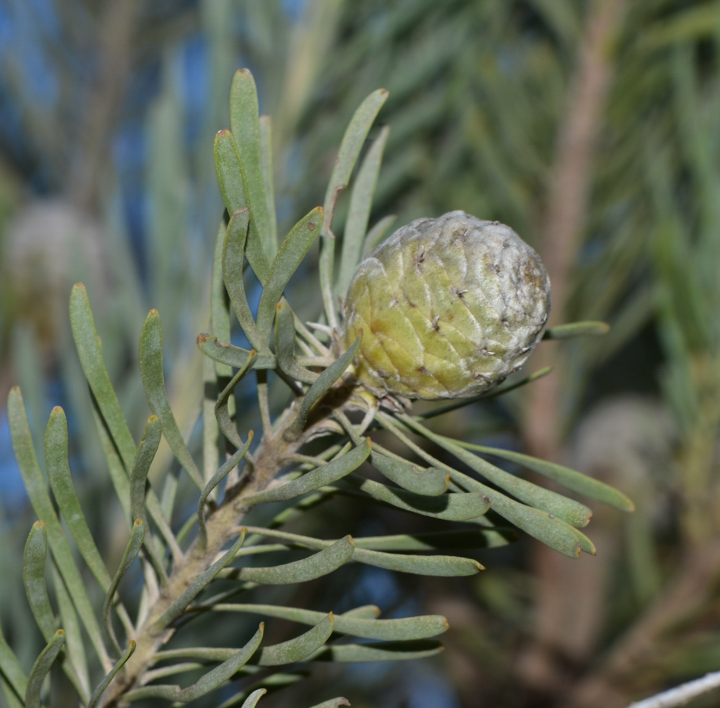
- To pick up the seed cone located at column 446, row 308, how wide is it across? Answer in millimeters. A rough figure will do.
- ~19mm.
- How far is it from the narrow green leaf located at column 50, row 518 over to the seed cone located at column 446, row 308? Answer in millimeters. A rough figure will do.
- ~48mm.
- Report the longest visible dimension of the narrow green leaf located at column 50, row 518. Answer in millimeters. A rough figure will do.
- ~30mm.
